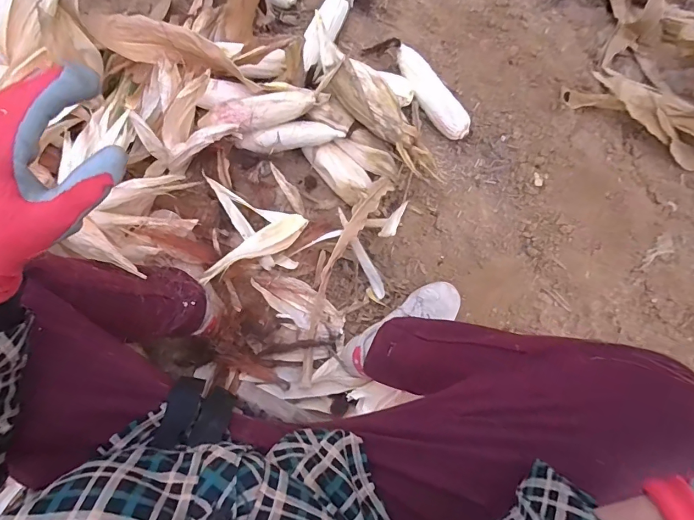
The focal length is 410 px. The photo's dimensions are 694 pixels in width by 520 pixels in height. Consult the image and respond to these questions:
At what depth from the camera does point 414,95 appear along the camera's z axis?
2.514 feet

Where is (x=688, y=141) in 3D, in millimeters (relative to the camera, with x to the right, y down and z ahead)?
(651, -231, 842)

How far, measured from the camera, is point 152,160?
2.444 feet

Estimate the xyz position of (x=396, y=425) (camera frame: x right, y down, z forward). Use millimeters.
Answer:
(47, 168, 432)

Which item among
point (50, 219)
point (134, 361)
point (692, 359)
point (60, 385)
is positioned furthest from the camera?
point (692, 359)

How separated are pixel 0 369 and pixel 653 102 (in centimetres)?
97.3

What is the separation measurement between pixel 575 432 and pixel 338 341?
41.0cm

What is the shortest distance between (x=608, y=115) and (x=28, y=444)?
1043mm

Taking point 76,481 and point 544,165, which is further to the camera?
point 544,165

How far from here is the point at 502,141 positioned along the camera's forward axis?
2.532 feet

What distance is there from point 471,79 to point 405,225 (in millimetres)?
301

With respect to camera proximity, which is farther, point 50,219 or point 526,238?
point 526,238

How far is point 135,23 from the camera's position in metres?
0.686

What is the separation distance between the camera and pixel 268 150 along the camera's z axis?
75.0 centimetres

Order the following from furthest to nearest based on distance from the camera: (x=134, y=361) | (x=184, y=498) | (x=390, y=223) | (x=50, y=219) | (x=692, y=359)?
(x=692, y=359)
(x=390, y=223)
(x=134, y=361)
(x=184, y=498)
(x=50, y=219)

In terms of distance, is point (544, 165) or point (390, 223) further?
point (544, 165)

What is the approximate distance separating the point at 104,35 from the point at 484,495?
89.0 centimetres

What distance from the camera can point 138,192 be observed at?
605 mm

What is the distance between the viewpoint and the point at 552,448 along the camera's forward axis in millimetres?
380

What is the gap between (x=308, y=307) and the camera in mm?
728

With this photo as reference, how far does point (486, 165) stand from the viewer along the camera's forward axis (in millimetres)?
788

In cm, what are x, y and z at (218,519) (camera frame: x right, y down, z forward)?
(-8.2, 16.2, 25.9)

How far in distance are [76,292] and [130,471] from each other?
24.0cm
